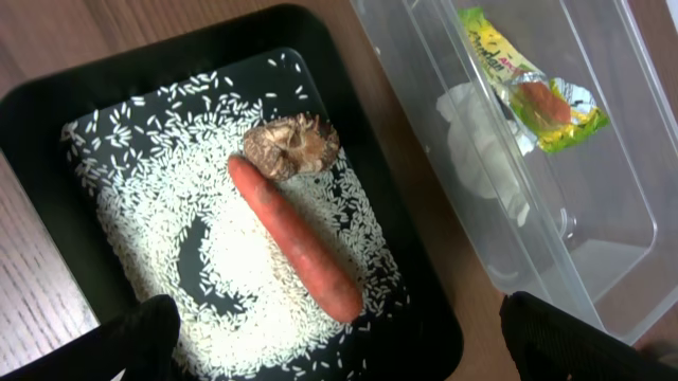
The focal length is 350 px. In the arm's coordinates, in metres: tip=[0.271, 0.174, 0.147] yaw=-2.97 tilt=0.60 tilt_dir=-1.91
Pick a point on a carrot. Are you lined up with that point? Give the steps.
Carrot: at (331, 286)
Spot straight below the gripper: (270, 251)
Error right in the image ~ 0.036 m
Error up in the image ~ -0.020 m
Image right, in the arm's axes = (cos(yaw), sin(yaw)) = (cos(-2.97), sin(-2.97)) = (-0.985, -0.171)
Image up, in the arm's axes = (-sin(yaw), cos(yaw)) = (0.171, -0.985)
Move = error right * image right + error up * image up = 0.036 * (-0.985, -0.171) + (-0.020) * (0.171, -0.985) = (-0.039, 0.014) m
Target = tip + move = (0.271, 0.174) + (-0.039, 0.014) = (0.232, 0.188) m
Distance to move = sqrt((-0.039)**2 + 0.014**2) = 0.041 m
Lined up (within 0.02 m)? 0.041 >= 0.02, so no
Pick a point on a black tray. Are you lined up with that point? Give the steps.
Black tray: at (61, 96)
Spot straight below the gripper: (270, 251)
Error right in the image ~ -0.119 m
Error up in the image ~ 0.091 m
Image right, in the arm's axes = (cos(yaw), sin(yaw)) = (cos(-2.97), sin(-2.97)) = (-0.985, -0.171)
Image up, in the arm's axes = (-sin(yaw), cos(yaw)) = (0.171, -0.985)
Move = error right * image right + error up * image up = -0.119 * (-0.985, -0.171) + 0.091 * (0.171, -0.985) = (0.133, -0.069) m
Target = tip + move = (0.271, 0.174) + (0.133, -0.069) = (0.404, 0.105) m
Distance to move = sqrt(0.133**2 + (-0.069)**2) = 0.150 m
Lined up (within 0.02 m)? 0.150 >= 0.02, so no
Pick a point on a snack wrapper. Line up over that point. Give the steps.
Snack wrapper: at (554, 107)
Spot straight below the gripper: (270, 251)
Error right in the image ~ 0.178 m
Error up in the image ~ 0.099 m
Image right, in the arm's axes = (cos(yaw), sin(yaw)) = (cos(-2.97), sin(-2.97)) = (-0.985, -0.171)
Image up, in the arm's axes = (-sin(yaw), cos(yaw)) = (0.171, -0.985)
Move = error right * image right + error up * image up = 0.178 * (-0.985, -0.171) + 0.099 * (0.171, -0.985) = (-0.158, -0.128) m
Target = tip + move = (0.271, 0.174) + (-0.158, -0.128) = (0.113, 0.046) m
Distance to move = sqrt((-0.158)**2 + (-0.128)**2) = 0.203 m
Lined up before the move (within 0.02 m)? 0.203 >= 0.02, so no
